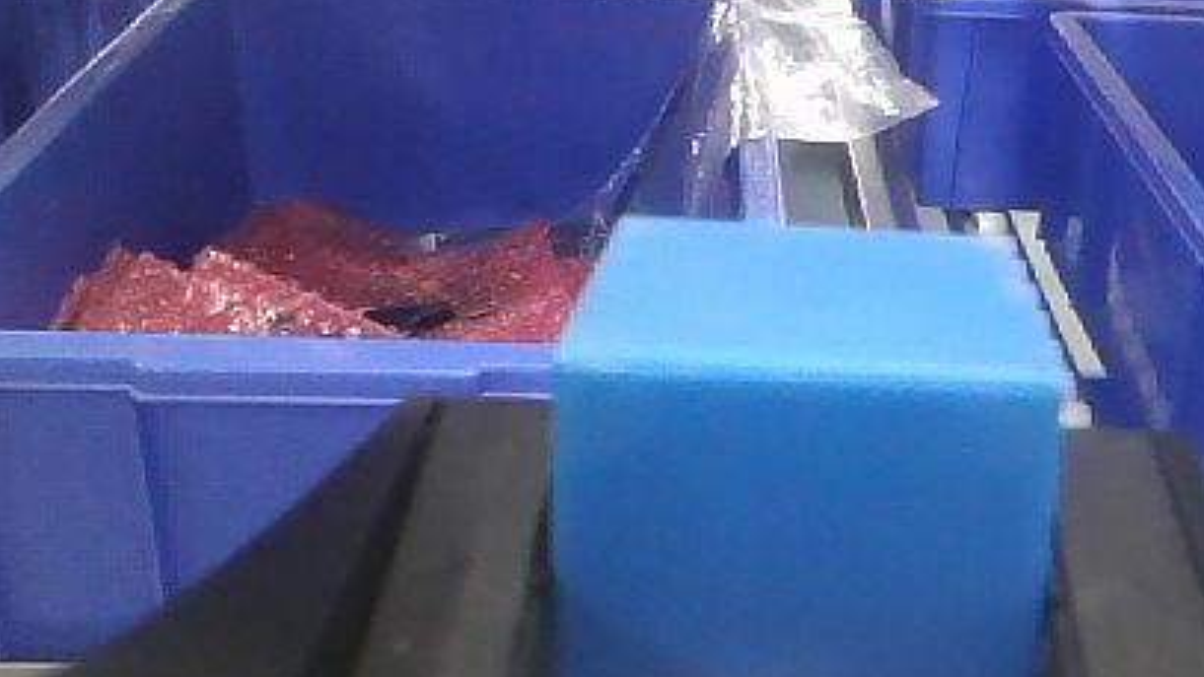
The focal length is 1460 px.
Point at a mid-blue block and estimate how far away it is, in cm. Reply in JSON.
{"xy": [803, 504], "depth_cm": 9.5}
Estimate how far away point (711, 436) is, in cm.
9.3
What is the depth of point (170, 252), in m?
0.802
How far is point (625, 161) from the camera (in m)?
0.970
